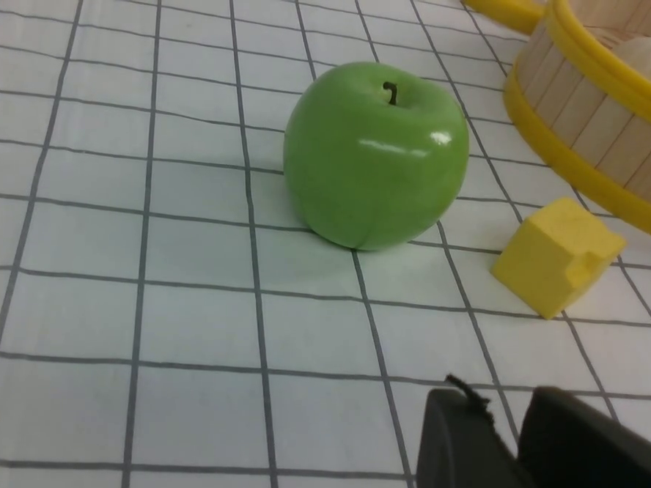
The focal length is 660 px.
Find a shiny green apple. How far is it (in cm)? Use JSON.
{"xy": [376, 154], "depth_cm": 25.5}
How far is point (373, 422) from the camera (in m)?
0.235
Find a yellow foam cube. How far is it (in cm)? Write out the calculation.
Location: (556, 256)
Opposite edges: (521, 299), (592, 213)
Size in the image = √((592 − 521)² + (299 − 213)²) = 112 px
Actual size ≈ 4.9 cm
Distance from the camera = focal length × actual size ÷ size in the image = 660 × 4.9 ÷ 112 = 28.9 cm
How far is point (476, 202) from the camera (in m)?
0.346
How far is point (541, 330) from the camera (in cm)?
28.8
